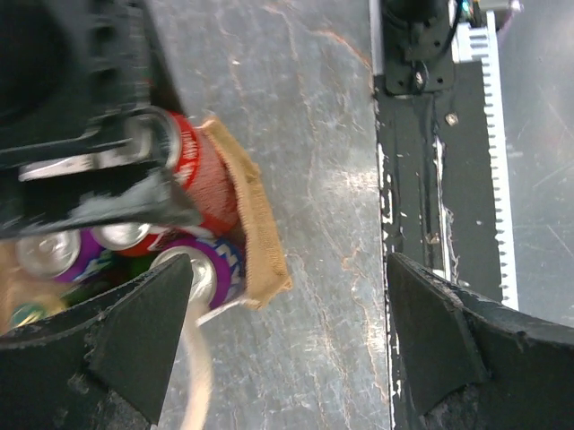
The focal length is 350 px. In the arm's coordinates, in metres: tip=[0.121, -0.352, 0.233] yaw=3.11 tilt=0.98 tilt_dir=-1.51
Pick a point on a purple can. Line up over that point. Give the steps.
Purple can: pixel (70, 255)
Where the gripper would land: (317, 251)
Offset right in the image ≈ -0.192 m
Offset up in the image ≈ -0.002 m
Image right, in the arm's axes = (cos(yaw), sin(yaw)) = (cos(3.11), sin(3.11)) = (-1.000, 0.032)
Image up, in the arm's axes = (-sin(yaw), cos(yaw)) = (-0.032, -1.000)
Move = offset right * image right + offset up * image up = -0.192 * (-1.000, 0.032) + (-0.002) * (-0.032, -1.000) = (0.192, -0.004) m
Goal = tip + move = (0.121, -0.352) + (0.192, -0.004) = (0.313, -0.356) m
Length of the move = sqrt(0.192^2 + (-0.004)^2) = 0.192 m
Lined up to begin with (within 0.02 m)? 0.192 >= 0.02, so no
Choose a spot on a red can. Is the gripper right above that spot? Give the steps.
Red can: pixel (198, 167)
Where the gripper would land: (317, 251)
Offset right in the image ≈ -0.059 m
Offset up in the image ≈ 0.051 m
Image right, in the arm's axes = (cos(yaw), sin(yaw)) = (cos(3.11), sin(3.11)) = (-1.000, 0.032)
Image up, in the arm's axes = (-sin(yaw), cos(yaw)) = (-0.032, -1.000)
Move = offset right * image right + offset up * image up = -0.059 * (-1.000, 0.032) + 0.051 * (-0.032, -1.000) = (0.057, -0.053) m
Goal = tip + move = (0.121, -0.352) + (0.057, -0.053) = (0.178, -0.405) m
Length of the move = sqrt(0.057^2 + (-0.053)^2) = 0.078 m
Lined up (within 0.02 m)? 0.078 >= 0.02, so no
